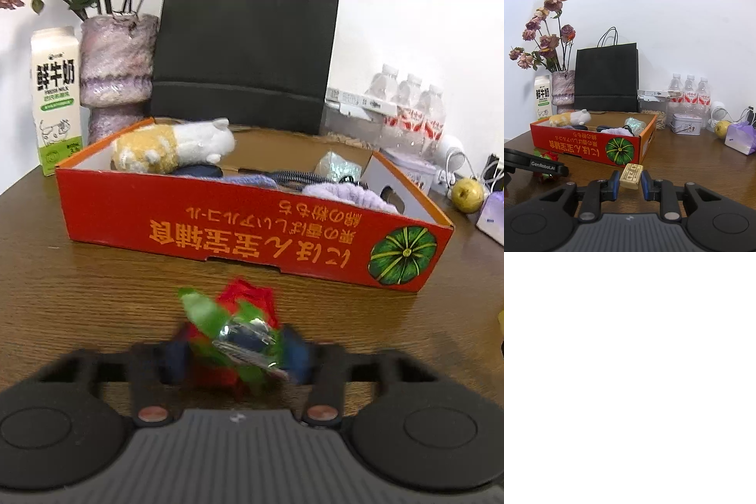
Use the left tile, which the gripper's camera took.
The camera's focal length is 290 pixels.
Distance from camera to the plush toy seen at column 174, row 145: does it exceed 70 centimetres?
No.
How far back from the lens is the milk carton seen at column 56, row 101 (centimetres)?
30.2 centimetres or so.
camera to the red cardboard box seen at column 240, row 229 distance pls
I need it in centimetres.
Roughly 20.8 centimetres.
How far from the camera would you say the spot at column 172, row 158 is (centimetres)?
Depth: 27.8 centimetres.
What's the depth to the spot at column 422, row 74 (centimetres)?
Its depth is about 45.2 centimetres.
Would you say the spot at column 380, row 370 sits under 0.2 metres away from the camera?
Yes.
